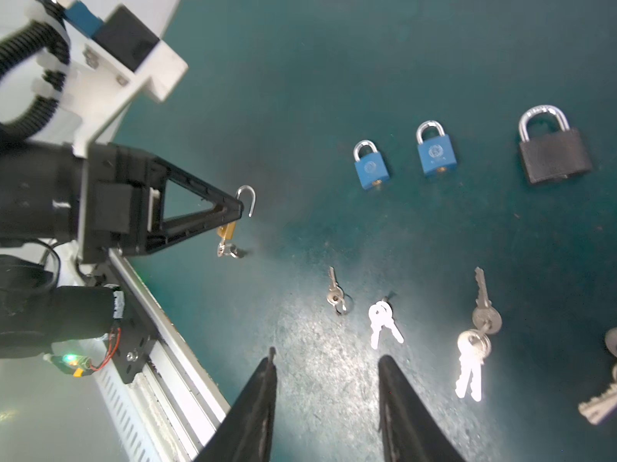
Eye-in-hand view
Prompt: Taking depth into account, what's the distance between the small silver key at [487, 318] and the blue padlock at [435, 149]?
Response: 11.9 centimeters

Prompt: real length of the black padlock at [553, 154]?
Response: 5.3 centimeters

